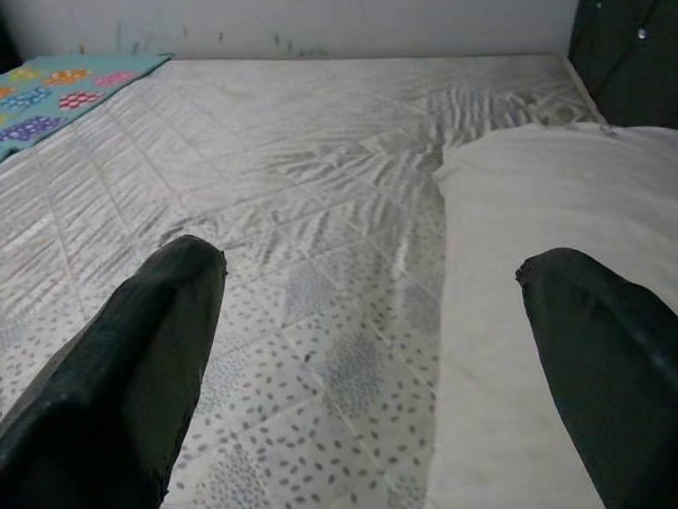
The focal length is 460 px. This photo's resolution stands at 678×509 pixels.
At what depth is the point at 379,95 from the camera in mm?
1089

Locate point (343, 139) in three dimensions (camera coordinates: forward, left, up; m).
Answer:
(0.923, -0.008, 0.232)

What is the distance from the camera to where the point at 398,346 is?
0.517 metres

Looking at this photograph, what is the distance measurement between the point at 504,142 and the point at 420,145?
28.5 centimetres

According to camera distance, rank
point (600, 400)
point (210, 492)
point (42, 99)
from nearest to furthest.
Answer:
point (600, 400), point (210, 492), point (42, 99)

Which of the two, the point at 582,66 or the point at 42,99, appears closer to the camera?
the point at 582,66

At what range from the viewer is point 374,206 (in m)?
0.732

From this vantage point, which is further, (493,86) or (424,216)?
(493,86)

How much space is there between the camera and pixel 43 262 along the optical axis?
670 millimetres

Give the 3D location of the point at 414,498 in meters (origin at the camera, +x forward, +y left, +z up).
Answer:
(0.390, -0.063, -0.206)

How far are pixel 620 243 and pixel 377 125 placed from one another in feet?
2.170

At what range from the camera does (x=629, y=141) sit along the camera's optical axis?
526 millimetres

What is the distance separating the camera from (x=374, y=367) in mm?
495

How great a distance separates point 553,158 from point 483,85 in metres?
0.646

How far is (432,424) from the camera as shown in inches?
17.44

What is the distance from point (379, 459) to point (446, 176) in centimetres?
42.3

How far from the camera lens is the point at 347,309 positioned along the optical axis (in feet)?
1.836

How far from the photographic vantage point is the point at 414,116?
983mm

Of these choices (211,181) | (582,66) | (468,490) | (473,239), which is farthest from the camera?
(582,66)

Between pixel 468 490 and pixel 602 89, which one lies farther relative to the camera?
pixel 602 89

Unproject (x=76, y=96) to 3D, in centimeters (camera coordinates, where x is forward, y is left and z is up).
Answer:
(122.3, 71.1, 42.7)

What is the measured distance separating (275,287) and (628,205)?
399 mm

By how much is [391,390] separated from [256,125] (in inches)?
28.43
